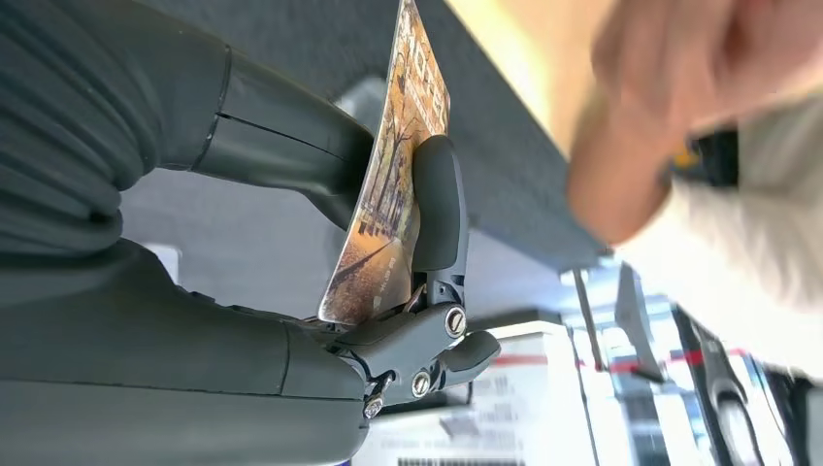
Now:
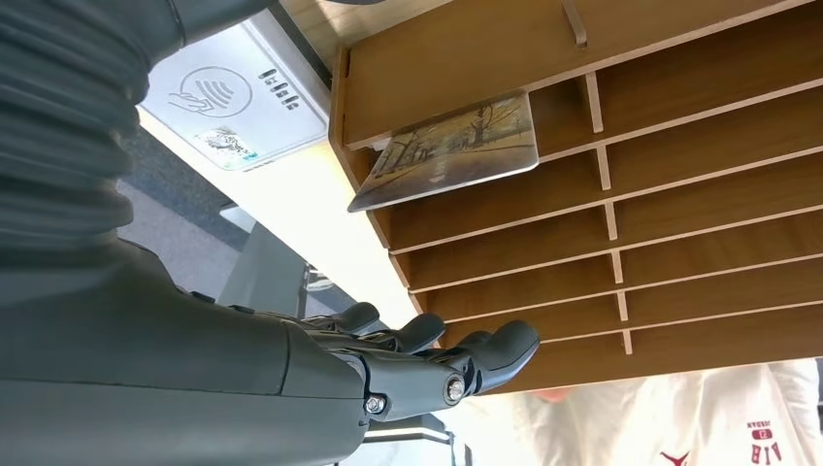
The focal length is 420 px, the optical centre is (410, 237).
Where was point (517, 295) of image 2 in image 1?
out of view
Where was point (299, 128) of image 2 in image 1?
out of view
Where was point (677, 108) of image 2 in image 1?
out of view
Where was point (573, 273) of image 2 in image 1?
out of view
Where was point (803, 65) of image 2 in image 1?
out of view
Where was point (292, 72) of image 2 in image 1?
out of view
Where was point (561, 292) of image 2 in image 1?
out of view
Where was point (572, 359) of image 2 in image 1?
out of view
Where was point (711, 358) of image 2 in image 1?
out of view
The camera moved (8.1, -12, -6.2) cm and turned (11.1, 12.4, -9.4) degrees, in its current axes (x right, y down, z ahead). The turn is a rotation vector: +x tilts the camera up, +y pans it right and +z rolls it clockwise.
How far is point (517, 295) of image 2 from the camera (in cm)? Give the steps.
In image 1: out of view, so can't triangulate
Depth ~ 21.9 cm
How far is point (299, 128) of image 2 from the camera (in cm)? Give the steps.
In image 1: out of view, so can't triangulate
Depth ~ 22.3 cm
